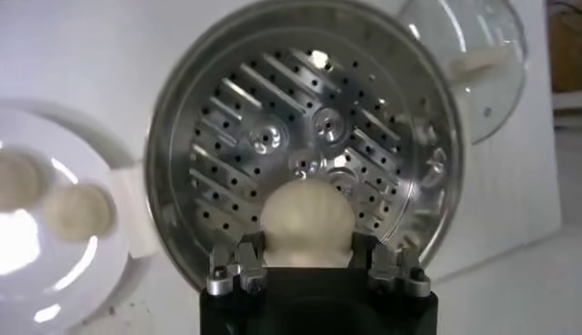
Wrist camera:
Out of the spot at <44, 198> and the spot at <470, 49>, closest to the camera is the spot at <44, 198>.
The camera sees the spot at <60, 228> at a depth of 40.0 cm.
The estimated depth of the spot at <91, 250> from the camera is 41.6 cm.
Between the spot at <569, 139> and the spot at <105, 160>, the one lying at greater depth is the spot at <569, 139>.
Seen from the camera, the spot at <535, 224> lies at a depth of 60.4 cm.
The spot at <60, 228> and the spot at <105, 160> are 11.1 cm apart.
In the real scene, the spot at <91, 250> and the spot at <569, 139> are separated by 159.4 cm, point to point.
